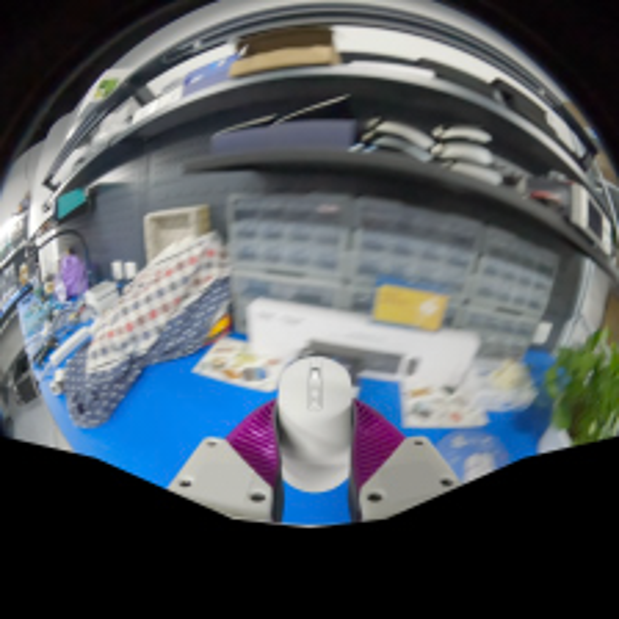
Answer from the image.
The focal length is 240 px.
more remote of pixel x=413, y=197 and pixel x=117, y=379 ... pixel x=413, y=197
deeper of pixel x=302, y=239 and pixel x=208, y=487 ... pixel x=302, y=239
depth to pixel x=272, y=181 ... 61.8 centimetres
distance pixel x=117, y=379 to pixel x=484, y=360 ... 89.5 centimetres
